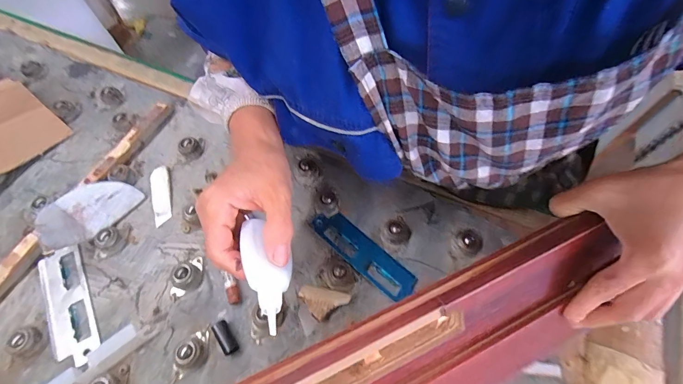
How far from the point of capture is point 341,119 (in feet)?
0.842

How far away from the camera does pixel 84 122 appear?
48.2 centimetres

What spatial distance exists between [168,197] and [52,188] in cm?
14.9

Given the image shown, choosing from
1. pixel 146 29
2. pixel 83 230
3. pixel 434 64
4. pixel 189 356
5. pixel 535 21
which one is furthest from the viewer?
pixel 146 29

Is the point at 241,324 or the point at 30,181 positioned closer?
the point at 241,324

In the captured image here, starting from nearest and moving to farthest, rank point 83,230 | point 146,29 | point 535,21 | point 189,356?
point 535,21 < point 189,356 < point 83,230 < point 146,29

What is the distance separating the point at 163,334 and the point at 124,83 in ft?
1.258

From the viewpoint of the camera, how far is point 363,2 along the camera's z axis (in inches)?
8.18

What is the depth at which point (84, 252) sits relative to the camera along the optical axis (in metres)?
0.382

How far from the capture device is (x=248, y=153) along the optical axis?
0.285 metres

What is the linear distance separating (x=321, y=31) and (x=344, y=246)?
233 mm

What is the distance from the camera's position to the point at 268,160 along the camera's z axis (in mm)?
276

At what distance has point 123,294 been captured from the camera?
361 mm

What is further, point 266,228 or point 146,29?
point 146,29

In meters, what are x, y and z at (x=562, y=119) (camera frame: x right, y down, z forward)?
(0.134, -0.044, 0.208)

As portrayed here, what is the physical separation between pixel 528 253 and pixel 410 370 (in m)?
0.122

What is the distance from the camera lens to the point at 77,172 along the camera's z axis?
440mm

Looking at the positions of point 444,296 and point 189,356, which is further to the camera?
point 189,356

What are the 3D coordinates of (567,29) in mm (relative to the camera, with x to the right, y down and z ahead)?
(125, -90, 190)

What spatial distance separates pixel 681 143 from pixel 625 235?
0.418 m

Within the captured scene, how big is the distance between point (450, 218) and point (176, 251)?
31.7cm

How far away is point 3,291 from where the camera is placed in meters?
0.361

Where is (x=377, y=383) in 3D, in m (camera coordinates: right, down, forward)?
(0.025, 0.133, 0.238)
